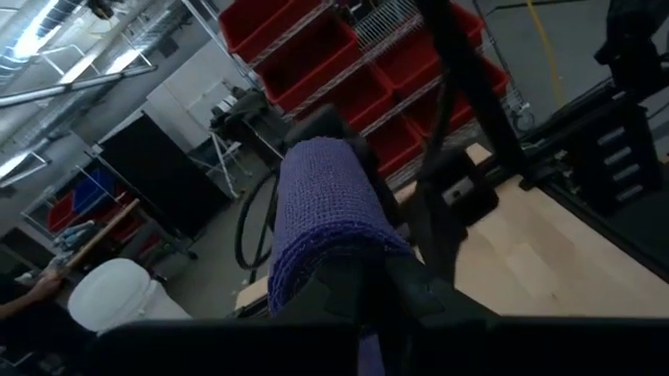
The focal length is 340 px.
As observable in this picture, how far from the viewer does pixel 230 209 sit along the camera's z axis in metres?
4.66

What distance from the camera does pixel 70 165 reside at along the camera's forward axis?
469.5 centimetres

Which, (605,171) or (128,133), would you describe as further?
(128,133)

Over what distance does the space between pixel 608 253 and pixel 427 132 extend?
158.4 centimetres

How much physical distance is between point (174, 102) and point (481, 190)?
16.498 feet

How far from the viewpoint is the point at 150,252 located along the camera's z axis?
401.5 cm

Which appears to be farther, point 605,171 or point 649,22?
point 605,171

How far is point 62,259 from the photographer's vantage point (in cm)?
291.5

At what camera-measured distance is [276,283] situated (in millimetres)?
94

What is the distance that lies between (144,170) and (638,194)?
4.72 metres

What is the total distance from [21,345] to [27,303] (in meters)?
0.42

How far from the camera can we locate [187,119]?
4.65 metres

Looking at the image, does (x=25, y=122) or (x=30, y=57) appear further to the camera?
(x=25, y=122)

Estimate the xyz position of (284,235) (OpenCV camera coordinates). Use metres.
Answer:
(-0.015, 0.013, 0.101)

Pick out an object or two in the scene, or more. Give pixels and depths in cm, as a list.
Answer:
- roll (319, 226): 9.5 cm

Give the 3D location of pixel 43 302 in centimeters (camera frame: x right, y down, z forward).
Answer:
(-258.5, 98.0, 294.9)

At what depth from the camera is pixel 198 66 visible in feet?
14.53

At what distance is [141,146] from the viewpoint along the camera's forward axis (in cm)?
429.5
